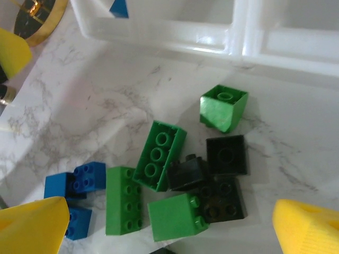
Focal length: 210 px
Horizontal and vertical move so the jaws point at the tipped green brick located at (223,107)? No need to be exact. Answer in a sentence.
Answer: Move the gripper 44 millimetres right and 15 millimetres up.
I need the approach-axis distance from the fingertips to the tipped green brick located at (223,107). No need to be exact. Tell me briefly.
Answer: 97 millimetres along the approach axis.
